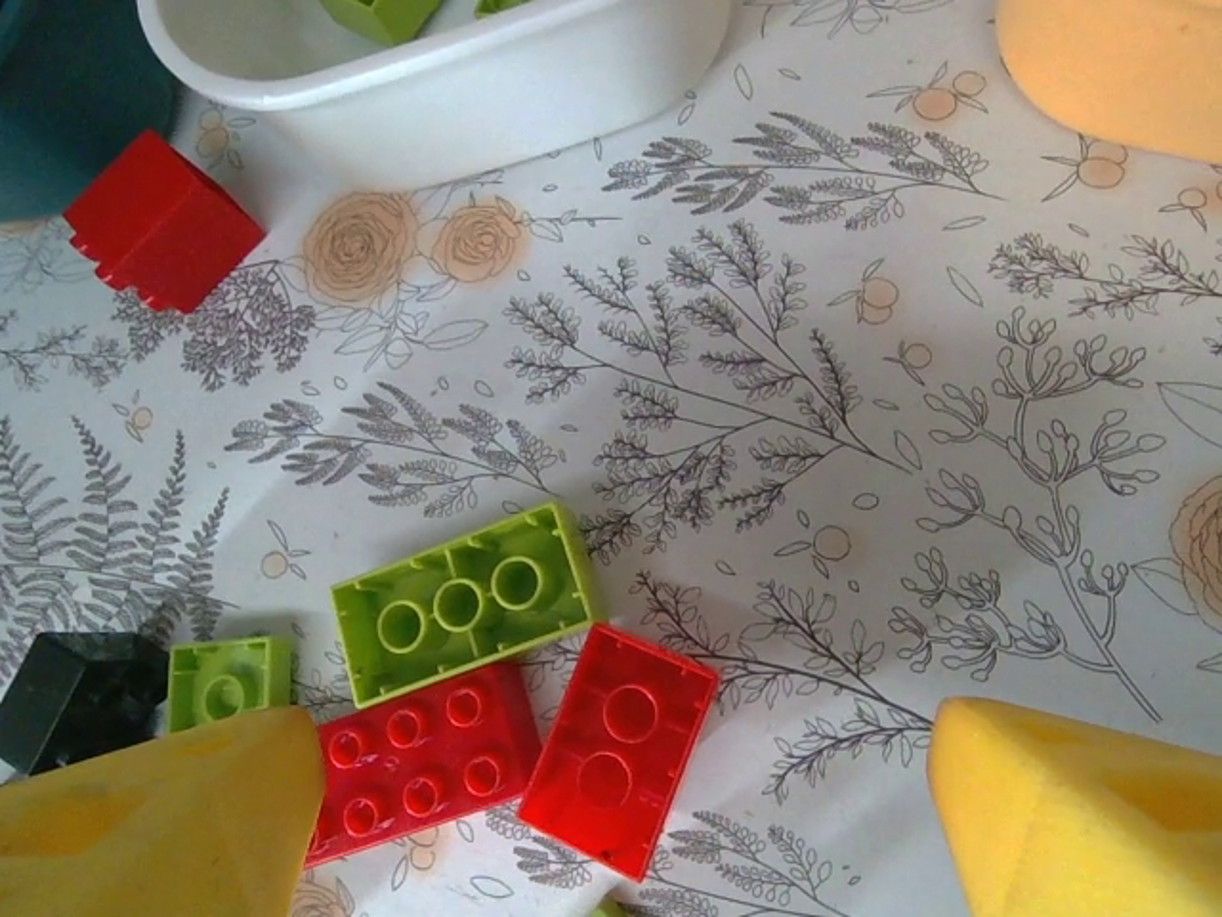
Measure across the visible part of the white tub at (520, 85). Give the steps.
True size: about 12.7 cm
Edge pixels: (203, 94), (680, 94)
Size in pixels = 680 - 203 = 477 px
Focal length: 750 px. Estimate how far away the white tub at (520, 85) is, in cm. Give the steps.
Distance = focal length * true size / size in pixels = 750 * 12.7 / 477 = 20.0 cm
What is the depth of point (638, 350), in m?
0.213
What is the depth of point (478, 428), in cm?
21.7
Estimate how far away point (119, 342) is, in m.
0.252
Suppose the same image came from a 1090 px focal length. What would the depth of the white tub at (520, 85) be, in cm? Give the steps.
Distance = focal length * true size / size in pixels = 1090 * 12.7 / 477 = 29.0 cm
